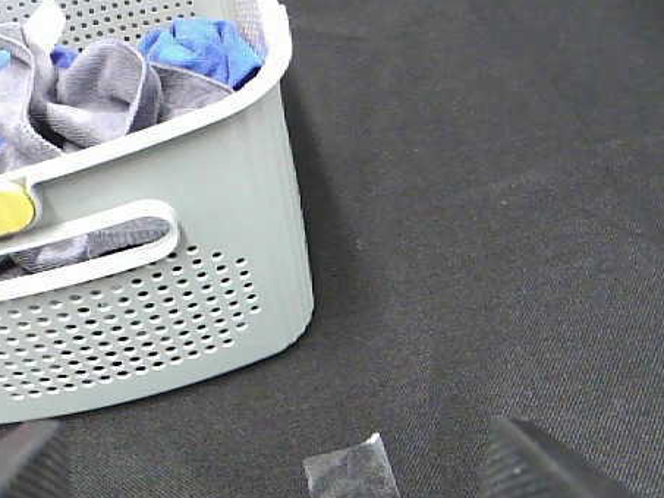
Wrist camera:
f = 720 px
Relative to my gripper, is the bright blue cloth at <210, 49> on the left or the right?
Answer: left
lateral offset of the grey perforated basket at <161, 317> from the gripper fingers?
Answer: 2.1 inches left
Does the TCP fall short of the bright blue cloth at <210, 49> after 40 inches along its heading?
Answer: no
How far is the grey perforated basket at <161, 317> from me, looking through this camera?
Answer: 14.7 inches
